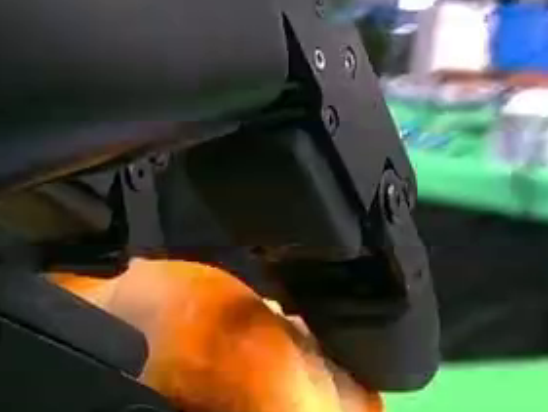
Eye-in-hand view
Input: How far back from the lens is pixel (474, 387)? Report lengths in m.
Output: 0.45
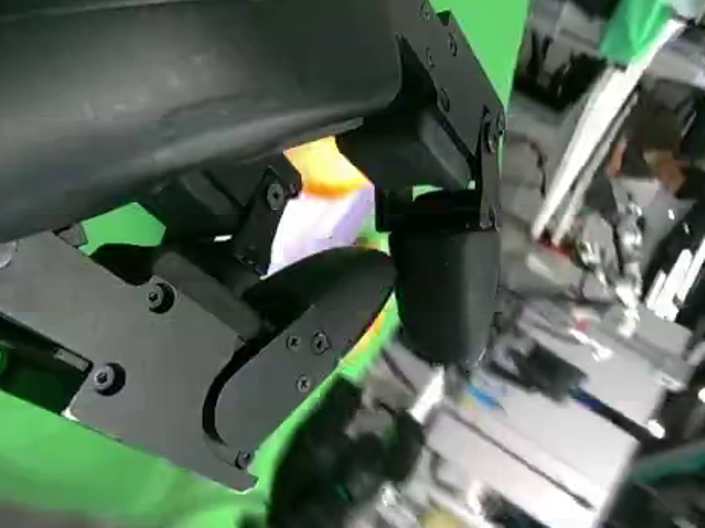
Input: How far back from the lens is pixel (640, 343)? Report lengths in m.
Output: 2.90
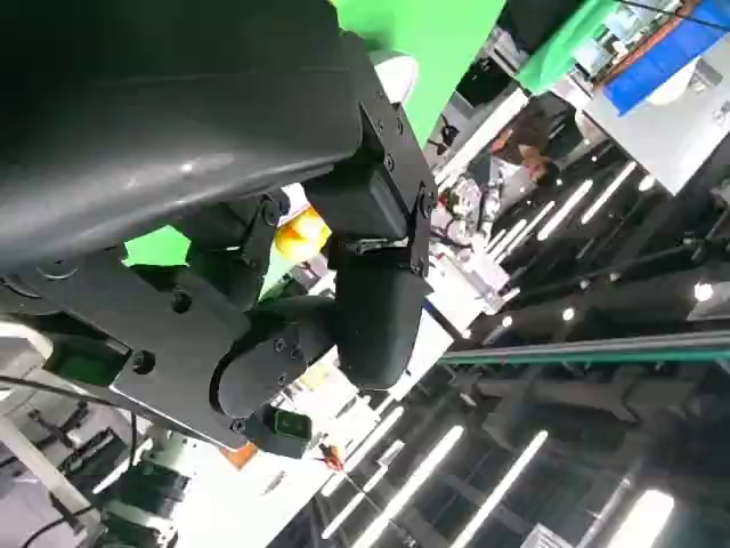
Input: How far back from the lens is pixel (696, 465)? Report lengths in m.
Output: 2.51
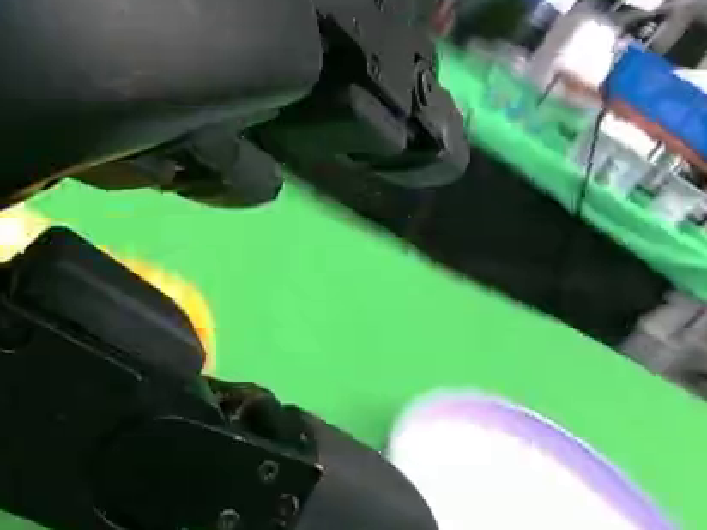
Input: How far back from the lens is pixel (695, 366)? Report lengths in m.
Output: 3.27
